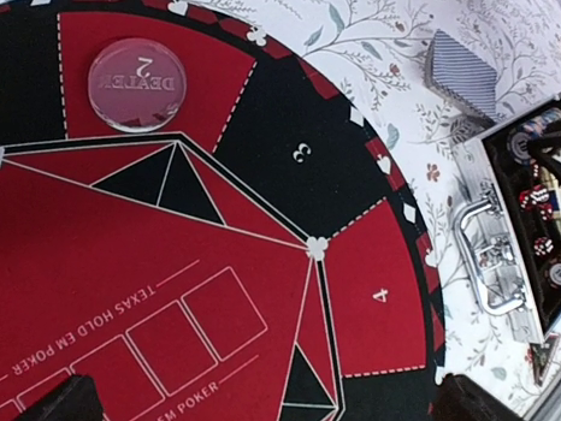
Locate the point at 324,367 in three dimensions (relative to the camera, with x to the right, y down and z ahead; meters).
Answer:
(0.029, 0.102, 0.254)

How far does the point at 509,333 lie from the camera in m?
0.344

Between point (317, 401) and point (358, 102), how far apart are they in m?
0.217

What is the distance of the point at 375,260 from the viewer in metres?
0.284

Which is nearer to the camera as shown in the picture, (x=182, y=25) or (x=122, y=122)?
(x=122, y=122)

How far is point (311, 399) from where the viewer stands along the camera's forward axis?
0.246 m

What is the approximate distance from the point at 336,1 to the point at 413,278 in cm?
23.4

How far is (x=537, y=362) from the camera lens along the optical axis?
0.354 m

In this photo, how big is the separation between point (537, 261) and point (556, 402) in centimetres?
18.7

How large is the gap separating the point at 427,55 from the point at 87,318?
1.096 feet

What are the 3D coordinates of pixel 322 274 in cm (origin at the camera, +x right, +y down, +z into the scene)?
(2.7, 4.2, 26.4)

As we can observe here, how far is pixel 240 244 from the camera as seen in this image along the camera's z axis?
24.3 centimetres

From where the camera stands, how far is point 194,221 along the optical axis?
234 millimetres

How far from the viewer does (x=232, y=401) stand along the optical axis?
22.5cm

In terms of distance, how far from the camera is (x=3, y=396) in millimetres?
170

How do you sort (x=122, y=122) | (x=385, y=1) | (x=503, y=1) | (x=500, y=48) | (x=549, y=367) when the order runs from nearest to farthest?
(x=122, y=122) < (x=385, y=1) < (x=549, y=367) < (x=500, y=48) < (x=503, y=1)

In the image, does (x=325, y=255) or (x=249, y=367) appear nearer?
(x=249, y=367)

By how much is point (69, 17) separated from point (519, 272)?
400 millimetres

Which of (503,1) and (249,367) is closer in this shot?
(249,367)

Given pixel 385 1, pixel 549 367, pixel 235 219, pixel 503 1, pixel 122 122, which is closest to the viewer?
pixel 122 122

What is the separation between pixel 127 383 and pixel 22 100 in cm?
17.2

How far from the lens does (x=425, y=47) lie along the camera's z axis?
353mm

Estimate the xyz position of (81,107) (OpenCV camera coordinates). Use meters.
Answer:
(-0.116, -0.059, 0.214)
